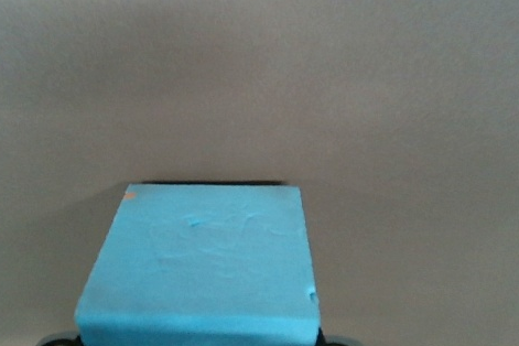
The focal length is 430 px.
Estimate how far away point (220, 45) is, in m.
0.135
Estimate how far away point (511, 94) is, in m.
0.146
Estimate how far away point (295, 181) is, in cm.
15.9
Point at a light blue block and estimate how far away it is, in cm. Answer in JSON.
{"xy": [199, 317], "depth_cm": 10.7}
